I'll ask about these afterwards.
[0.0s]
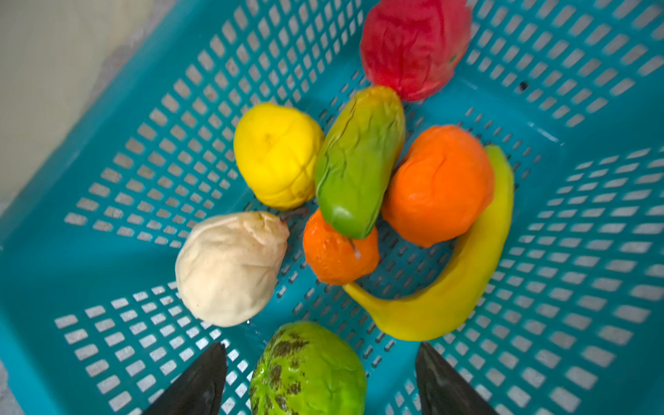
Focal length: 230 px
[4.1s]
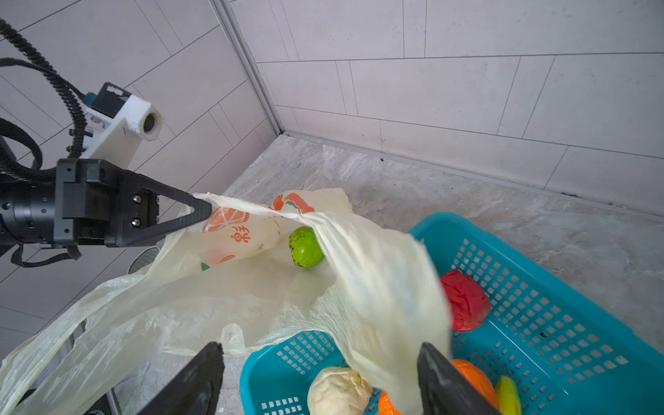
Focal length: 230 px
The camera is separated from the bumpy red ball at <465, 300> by 0.291 m.
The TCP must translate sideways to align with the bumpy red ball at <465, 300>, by 0.184 m to the right.
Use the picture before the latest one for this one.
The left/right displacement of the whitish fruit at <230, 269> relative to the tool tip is 0.054 m to the left.
